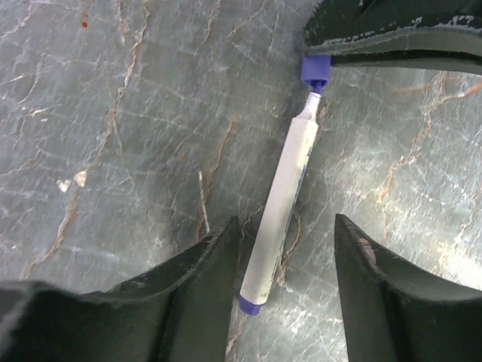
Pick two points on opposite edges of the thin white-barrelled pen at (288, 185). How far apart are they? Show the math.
Actual size ≈ 1.3 cm
Edge pixels: (273, 181), (299, 188)
Apparent size = sqrt((299 - 273)^2 + (188 - 181)^2) = 27 px
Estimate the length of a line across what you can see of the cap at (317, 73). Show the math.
Actual size ≈ 1.3 cm
Edge pixels: (301, 72), (330, 74)
Apparent size = sqrt((330 - 301)^2 + (74 - 72)^2) = 29 px
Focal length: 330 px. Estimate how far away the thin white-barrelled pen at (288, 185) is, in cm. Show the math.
Depth = focal length * actual size / apparent size = 330 * 1.3 / 27 = 15.9 cm
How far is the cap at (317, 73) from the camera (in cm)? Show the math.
Depth = focal length * actual size / apparent size = 330 * 1.3 / 29 = 14.8 cm
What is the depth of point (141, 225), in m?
0.14
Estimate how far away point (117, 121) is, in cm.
13.9
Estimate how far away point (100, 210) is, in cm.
14.0
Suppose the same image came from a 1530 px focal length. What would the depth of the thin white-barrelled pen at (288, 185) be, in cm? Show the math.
Depth = focal length * actual size / apparent size = 1530 * 1.3 / 27 = 73.7 cm
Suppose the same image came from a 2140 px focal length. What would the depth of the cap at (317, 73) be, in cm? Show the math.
Depth = focal length * actual size / apparent size = 2140 * 1.3 / 29 = 95.9 cm
